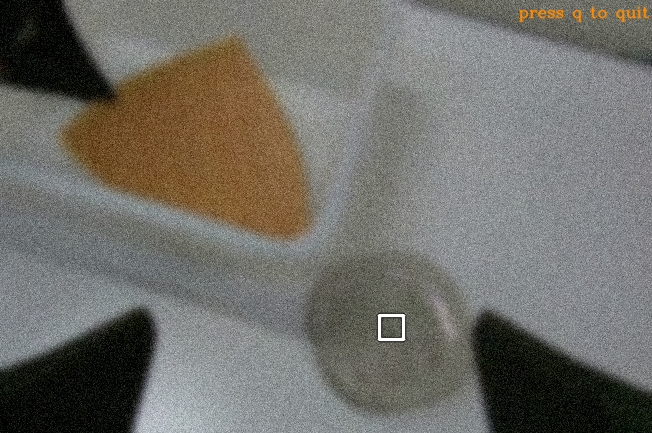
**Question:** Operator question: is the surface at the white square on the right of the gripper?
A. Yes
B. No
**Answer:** A. Yes

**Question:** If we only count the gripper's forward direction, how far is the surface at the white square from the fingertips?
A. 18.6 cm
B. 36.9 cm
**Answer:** A. 18.6 cm

